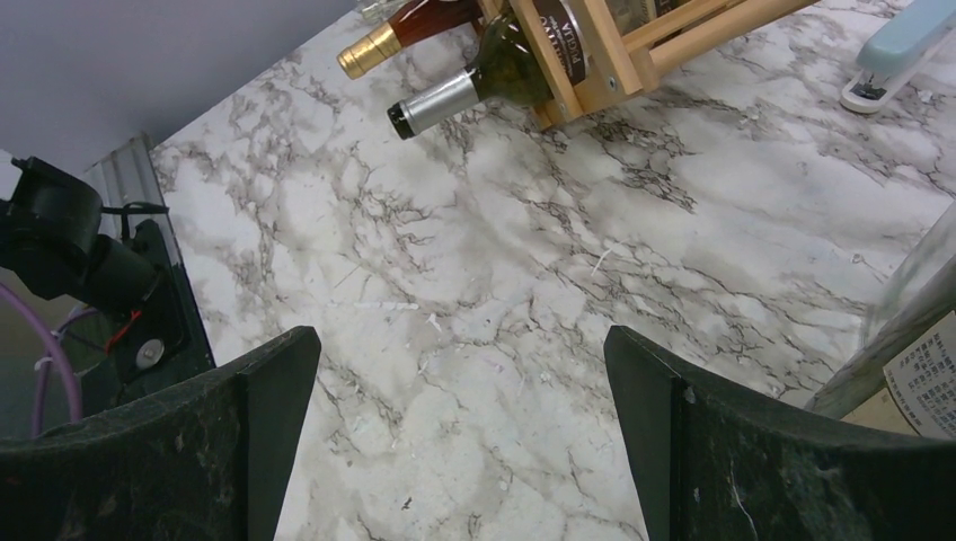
Q1. Starting at the gripper's fingertips, how far do you go along each camera axis (x right, y up, z forward) to get to the light blue stapler? Answer in cm as x, y, z.
A1. 28.5, 17.0, 17.0

Q2. Estimate the position of the green wine bottle with respect to the gripper's fingertips: three numbers x, y, z in cm, camera axes x right, y up, z forward.
A2. 2.2, 16.7, 21.6

